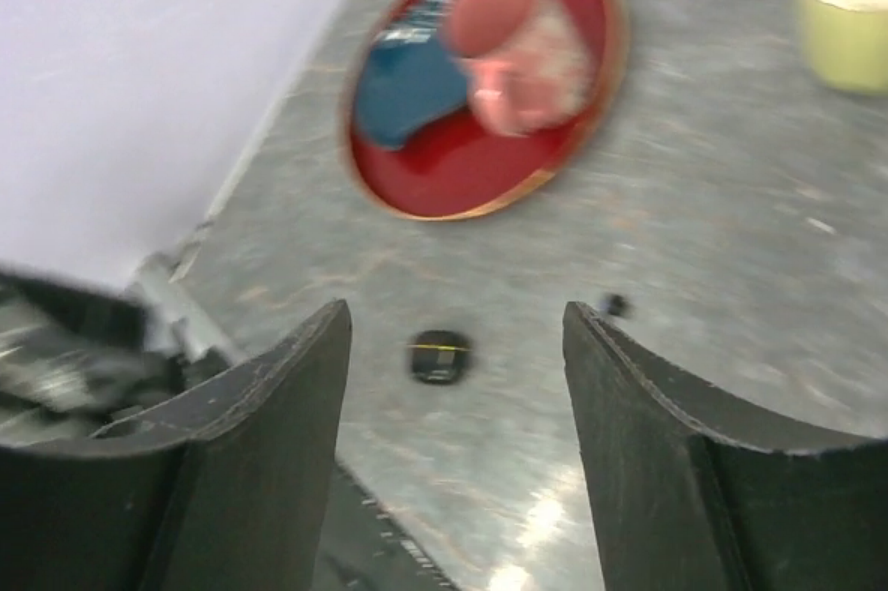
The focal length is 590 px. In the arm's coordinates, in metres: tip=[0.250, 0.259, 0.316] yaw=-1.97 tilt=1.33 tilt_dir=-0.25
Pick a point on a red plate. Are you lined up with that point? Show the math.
Red plate: pixel (455, 171)
Where the gripper would land, going straight down: (687, 425)
Error right in the picture ≈ -0.172 m
Error up in the picture ≈ 0.238 m
Picture right, in the arm's axes = (cos(yaw), sin(yaw)) = (cos(-1.97), sin(-1.97)) = (-0.389, -0.921)
Picture up, in the arm's axes = (-sin(yaw), cos(yaw)) = (0.921, -0.389)
Move = error right × picture right + error up × picture up = -0.172 × (-0.389, -0.921) + 0.238 × (0.921, -0.389) = (0.286, 0.066) m
Goal = tip + move = (0.250, 0.259) + (0.286, 0.066) = (0.536, 0.325) m
Distance to move = √(0.286² + 0.066²) = 0.294 m
Lined up (within 0.02 m)? 0.294 ≥ 0.02, so no
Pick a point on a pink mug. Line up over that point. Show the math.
Pink mug: pixel (512, 32)
Where the gripper would land, going straight down: (687, 425)
Error right in the picture ≈ -0.056 m
Error up in the picture ≈ 0.258 m
Picture right, in the arm's axes = (cos(yaw), sin(yaw)) = (cos(-1.97), sin(-1.97)) = (-0.389, -0.921)
Picture up, in the arm's axes = (-sin(yaw), cos(yaw)) = (0.921, -0.389)
Move = error right × picture right + error up × picture up = -0.056 × (-0.389, -0.921) + 0.258 × (0.921, -0.389) = (0.259, -0.049) m
Goal = tip + move = (0.250, 0.259) + (0.259, -0.049) = (0.509, 0.210) m
Distance to move = √(0.259² + (-0.049)²) = 0.264 m
Lined up before moving (within 0.02 m)? 0.264 ≥ 0.02, so no
